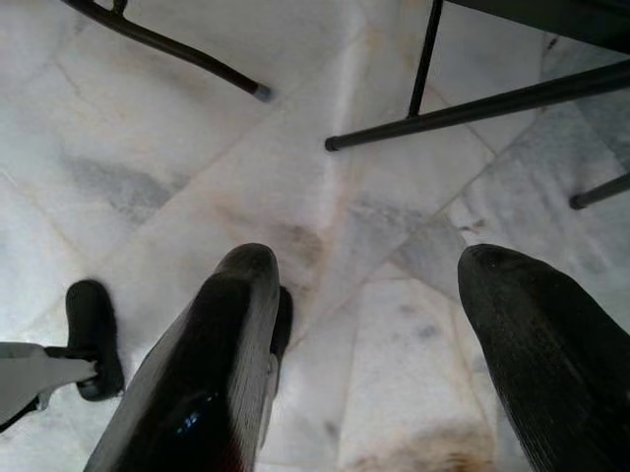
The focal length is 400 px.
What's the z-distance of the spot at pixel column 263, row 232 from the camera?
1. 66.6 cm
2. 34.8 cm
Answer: 1
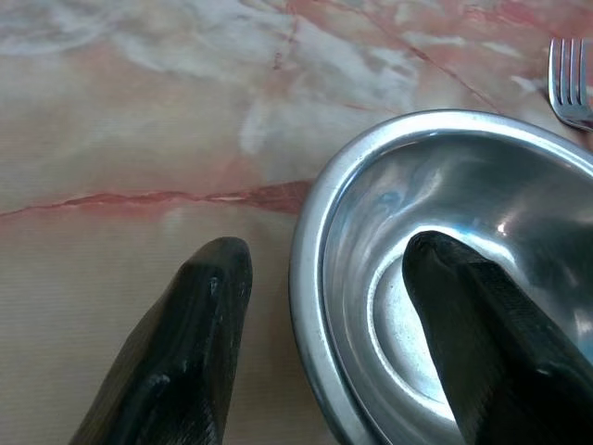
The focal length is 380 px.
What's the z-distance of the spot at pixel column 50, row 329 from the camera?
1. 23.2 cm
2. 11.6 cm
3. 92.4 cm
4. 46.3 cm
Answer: 2
